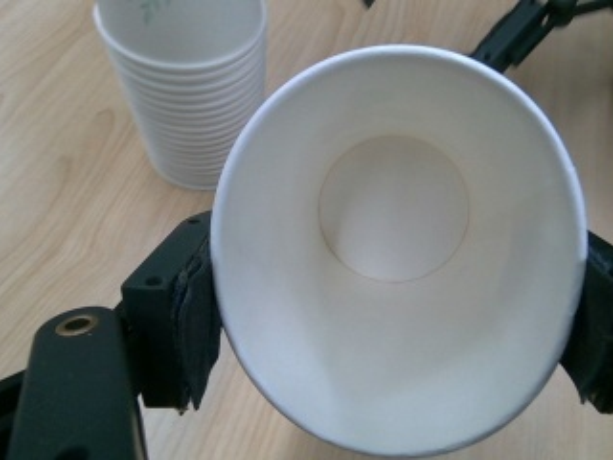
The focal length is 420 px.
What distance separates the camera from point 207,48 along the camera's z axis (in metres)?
0.171

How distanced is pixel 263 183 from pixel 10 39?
30.6 cm

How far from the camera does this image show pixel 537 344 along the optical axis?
0.261 ft

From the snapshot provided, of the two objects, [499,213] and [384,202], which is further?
[384,202]

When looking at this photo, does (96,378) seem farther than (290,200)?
No

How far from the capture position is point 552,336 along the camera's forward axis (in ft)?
0.254

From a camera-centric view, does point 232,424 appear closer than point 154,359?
No

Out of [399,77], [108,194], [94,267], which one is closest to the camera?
[399,77]

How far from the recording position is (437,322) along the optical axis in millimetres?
102

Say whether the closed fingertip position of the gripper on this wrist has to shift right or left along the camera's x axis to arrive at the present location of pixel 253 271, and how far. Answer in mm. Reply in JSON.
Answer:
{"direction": "left", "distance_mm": 28}

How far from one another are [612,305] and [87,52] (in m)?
0.335

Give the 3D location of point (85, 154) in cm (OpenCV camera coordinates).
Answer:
(-13.4, -4.6, 25.9)

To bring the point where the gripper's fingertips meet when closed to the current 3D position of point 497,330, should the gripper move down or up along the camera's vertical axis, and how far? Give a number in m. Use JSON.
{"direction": "down", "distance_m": 0.020}

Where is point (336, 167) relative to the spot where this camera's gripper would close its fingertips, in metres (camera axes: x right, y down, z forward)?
(-0.008, -0.020, 0.007)

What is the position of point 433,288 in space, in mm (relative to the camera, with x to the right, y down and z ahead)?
(37, 17, 118)

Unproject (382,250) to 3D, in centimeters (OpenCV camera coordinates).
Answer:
(2.4, 0.6, 13.0)

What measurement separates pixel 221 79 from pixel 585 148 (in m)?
0.276

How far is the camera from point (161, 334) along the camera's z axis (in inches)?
2.82

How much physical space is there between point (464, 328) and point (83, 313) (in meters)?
0.078

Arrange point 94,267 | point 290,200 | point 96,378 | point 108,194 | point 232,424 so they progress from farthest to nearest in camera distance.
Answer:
1. point 108,194
2. point 94,267
3. point 232,424
4. point 290,200
5. point 96,378

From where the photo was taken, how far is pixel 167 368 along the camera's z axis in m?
0.074

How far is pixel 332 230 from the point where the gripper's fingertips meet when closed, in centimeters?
2.1

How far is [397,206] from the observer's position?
0.400 feet

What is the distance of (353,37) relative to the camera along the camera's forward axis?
1.086 feet

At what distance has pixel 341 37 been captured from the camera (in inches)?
12.98

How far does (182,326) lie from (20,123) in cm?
25.9

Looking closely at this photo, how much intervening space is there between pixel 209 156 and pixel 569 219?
0.617ft
